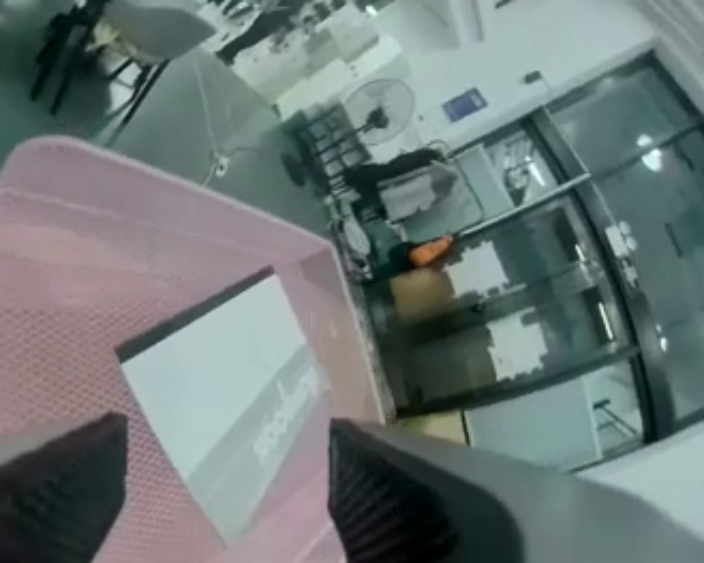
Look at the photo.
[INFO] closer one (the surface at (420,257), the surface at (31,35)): surface at (31,35)
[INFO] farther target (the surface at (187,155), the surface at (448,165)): surface at (448,165)
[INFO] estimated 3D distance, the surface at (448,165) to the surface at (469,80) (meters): 1.15
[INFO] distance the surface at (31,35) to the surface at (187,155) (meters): 1.18
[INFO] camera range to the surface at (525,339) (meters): 3.25
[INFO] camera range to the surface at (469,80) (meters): 3.48
